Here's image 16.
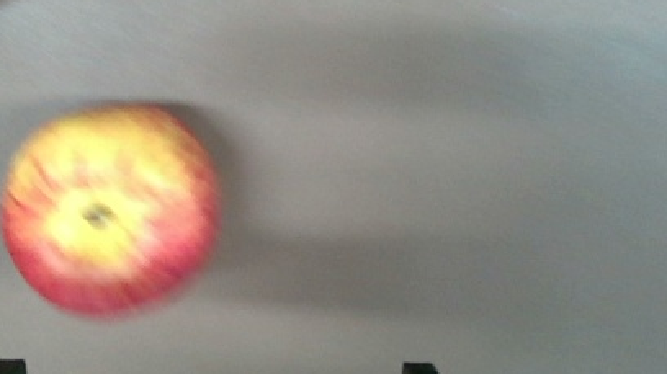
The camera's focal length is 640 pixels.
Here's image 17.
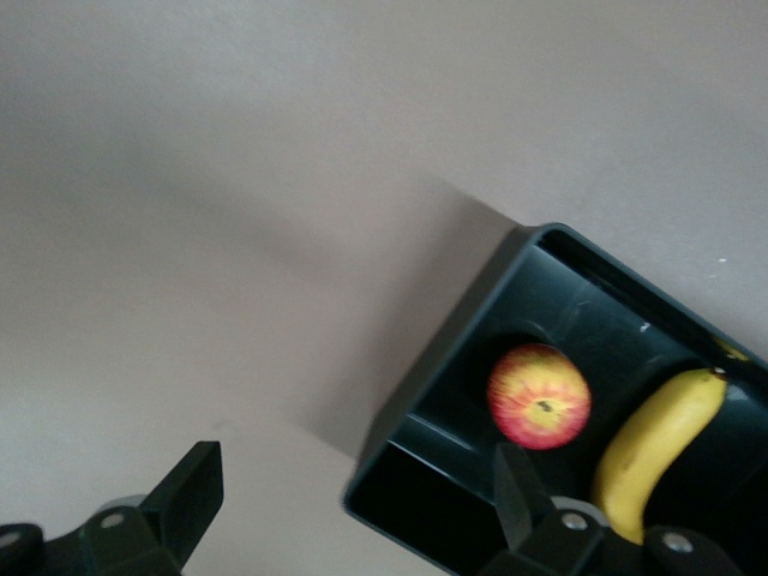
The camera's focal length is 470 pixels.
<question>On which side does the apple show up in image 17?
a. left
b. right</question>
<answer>b</answer>
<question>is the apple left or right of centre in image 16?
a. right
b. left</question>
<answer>b</answer>
